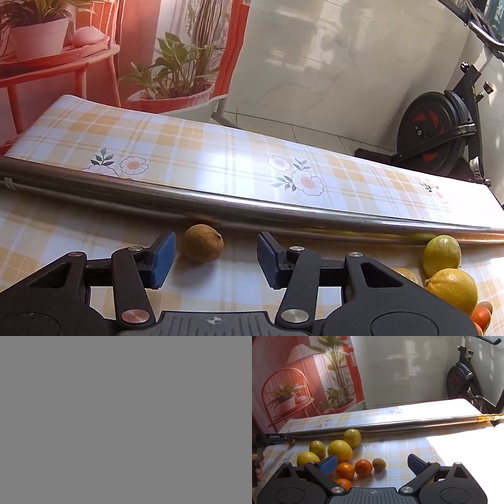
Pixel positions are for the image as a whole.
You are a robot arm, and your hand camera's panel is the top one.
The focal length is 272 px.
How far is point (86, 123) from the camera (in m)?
0.291
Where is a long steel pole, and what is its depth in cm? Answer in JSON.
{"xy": [219, 202], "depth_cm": 20.0}
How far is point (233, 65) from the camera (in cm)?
99.6
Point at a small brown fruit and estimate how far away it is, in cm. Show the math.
Pixel: (202, 242)
Edge pixels: (199, 224), (201, 264)
Size in the image = √((201 - 199)² + (264 - 224)²) = 40 px
True size ≈ 2.8 cm
Depth = focal length × true size / size in the image = 272 × 2.8 / 40 = 19.0 cm
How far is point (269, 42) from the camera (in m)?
1.097
